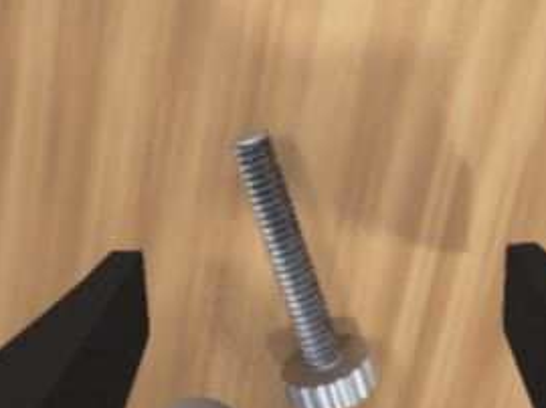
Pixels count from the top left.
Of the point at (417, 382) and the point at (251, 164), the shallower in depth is the point at (251, 164).
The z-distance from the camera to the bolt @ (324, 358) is 16 cm.
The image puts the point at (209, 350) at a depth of 17 cm.
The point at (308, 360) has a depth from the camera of 16 cm.
